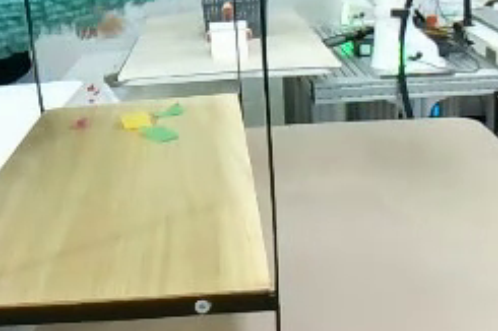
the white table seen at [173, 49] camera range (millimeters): 2200
